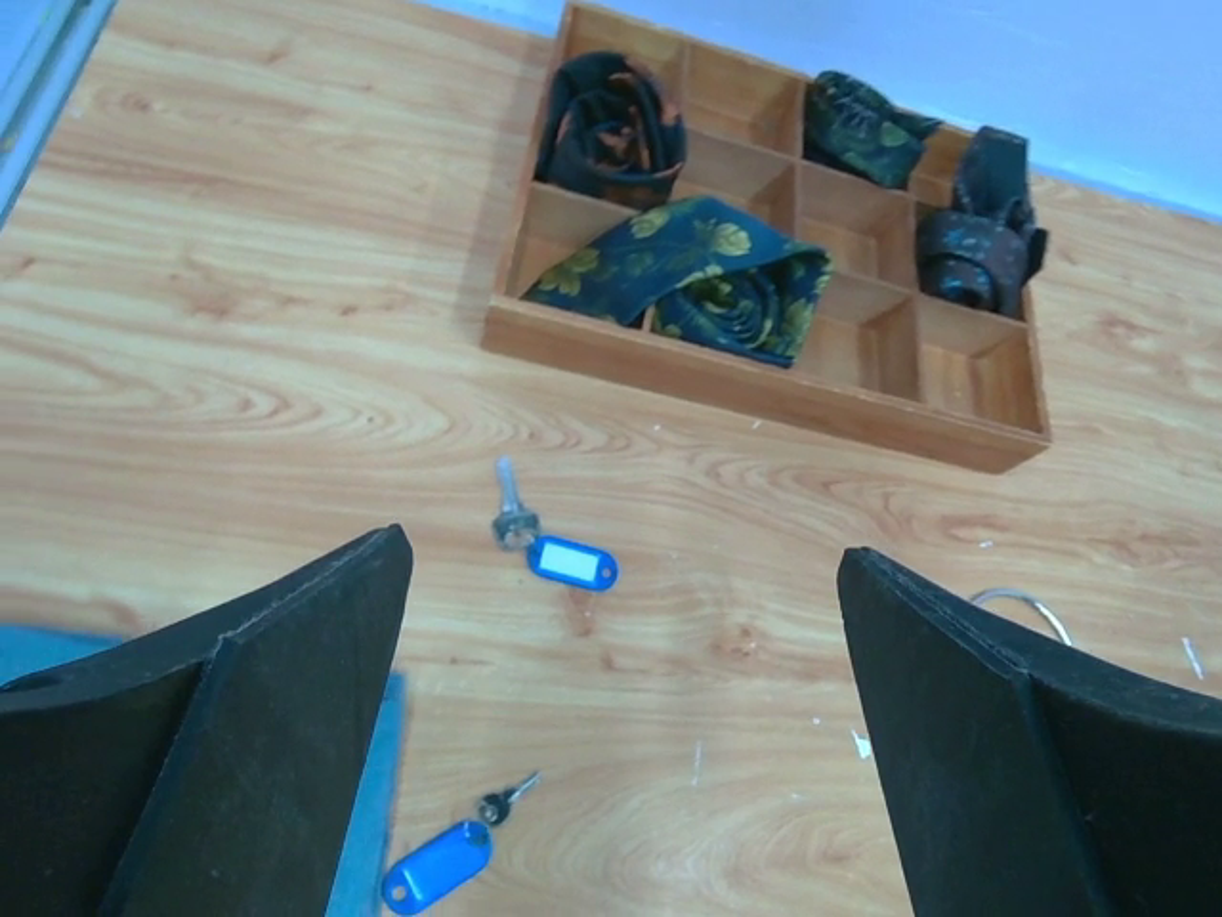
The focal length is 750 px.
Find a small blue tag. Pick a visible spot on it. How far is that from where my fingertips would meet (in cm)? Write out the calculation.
Where the fingertips would meet: pixel (619, 558), depth: about 14.9 cm
Small blue tag: pixel (566, 562), depth: about 39.0 cm
Ahead = object depth - fingertip depth = 39.0 - 14.9 = 24.1 cm
Right of the fingertips: about -2.9 cm
Down from the fingertips: about 3.2 cm
Total distance = sqrt(ahead^2 + right^2 + down^2) = sqrt(24.1^2 + (-2.9)^2 + 3.2^2) = 24.5 cm
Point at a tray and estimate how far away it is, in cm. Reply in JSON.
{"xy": [905, 371], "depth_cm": 47.0}
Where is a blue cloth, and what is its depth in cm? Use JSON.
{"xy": [27, 648], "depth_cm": 30.1}
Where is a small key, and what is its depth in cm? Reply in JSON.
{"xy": [516, 530], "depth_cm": 39.3}
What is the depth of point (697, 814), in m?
0.361
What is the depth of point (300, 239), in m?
0.430
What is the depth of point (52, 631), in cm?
31.1
